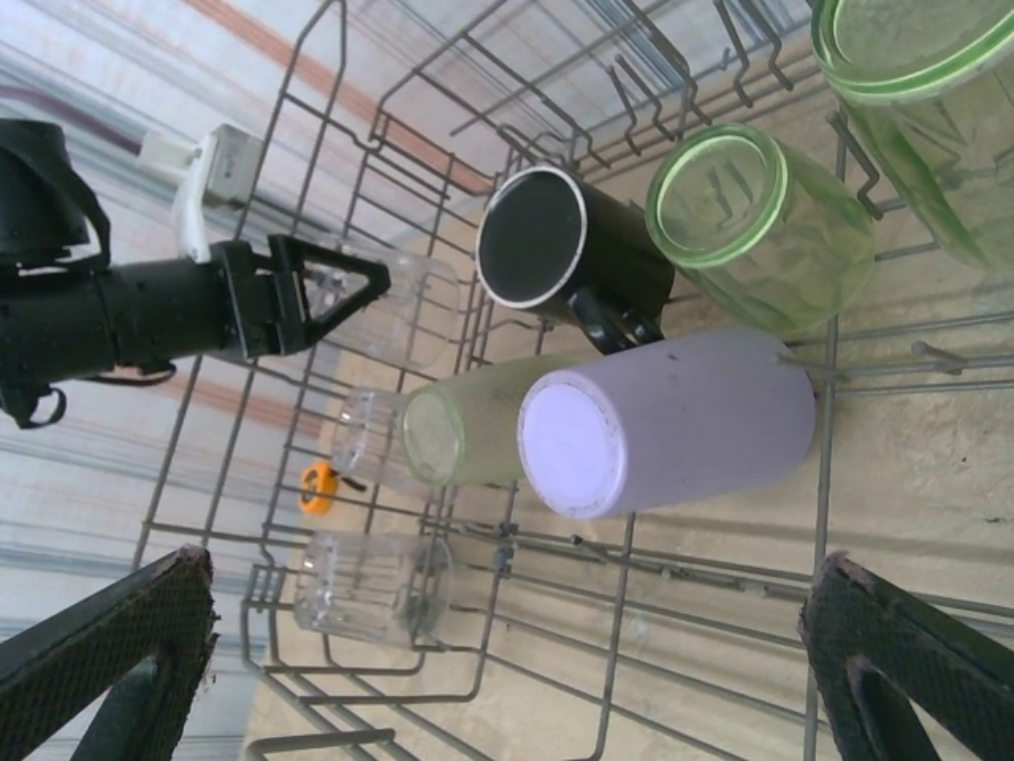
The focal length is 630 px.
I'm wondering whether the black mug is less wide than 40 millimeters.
no
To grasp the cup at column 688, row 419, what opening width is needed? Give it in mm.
About 67 millimeters, judging by the image.
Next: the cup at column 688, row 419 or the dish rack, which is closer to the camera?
Should be the cup.
